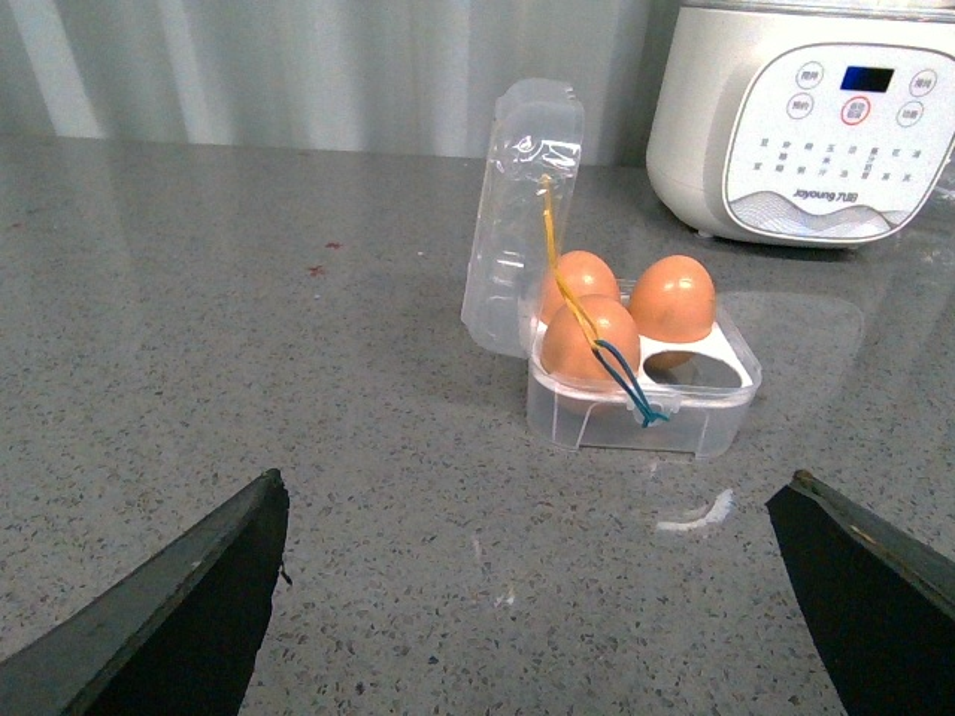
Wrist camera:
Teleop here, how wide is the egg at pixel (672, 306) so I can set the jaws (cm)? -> About 4.0 cm
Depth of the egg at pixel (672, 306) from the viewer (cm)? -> About 28.0 cm
